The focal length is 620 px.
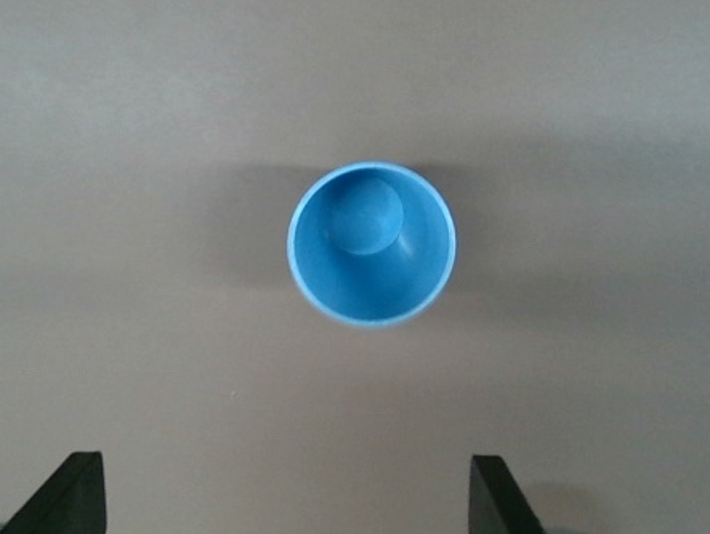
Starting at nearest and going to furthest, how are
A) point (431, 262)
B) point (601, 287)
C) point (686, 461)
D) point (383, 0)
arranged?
point (431, 262)
point (383, 0)
point (601, 287)
point (686, 461)

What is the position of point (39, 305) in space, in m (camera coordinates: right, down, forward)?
(-0.216, 0.026, 0.413)

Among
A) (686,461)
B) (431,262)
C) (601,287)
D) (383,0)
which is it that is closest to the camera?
(431,262)

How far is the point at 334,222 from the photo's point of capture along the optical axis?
16.12 inches

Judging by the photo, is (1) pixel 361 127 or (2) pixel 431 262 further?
(1) pixel 361 127

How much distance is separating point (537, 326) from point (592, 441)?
0.097 m

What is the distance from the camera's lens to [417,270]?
0.363 metres

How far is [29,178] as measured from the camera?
15.52 inches

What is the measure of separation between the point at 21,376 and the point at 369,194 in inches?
10.75

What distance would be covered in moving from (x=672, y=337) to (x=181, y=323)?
336mm

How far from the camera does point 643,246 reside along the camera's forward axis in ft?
1.379

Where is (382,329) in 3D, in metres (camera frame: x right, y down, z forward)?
(0.018, 0.043, 0.427)

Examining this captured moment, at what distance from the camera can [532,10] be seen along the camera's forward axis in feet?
1.260

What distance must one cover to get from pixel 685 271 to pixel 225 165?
314mm

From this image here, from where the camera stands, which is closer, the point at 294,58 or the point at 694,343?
the point at 294,58

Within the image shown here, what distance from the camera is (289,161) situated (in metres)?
0.399

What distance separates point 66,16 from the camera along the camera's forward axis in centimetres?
37.3

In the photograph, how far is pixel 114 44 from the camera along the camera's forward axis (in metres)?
0.378

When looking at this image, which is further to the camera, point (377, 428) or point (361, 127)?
point (377, 428)

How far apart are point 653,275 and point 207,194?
11.87 inches

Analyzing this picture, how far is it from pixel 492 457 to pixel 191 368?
0.317 meters

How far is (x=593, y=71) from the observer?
39.4cm

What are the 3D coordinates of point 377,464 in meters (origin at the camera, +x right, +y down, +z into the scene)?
(0.016, 0.141, 0.449)
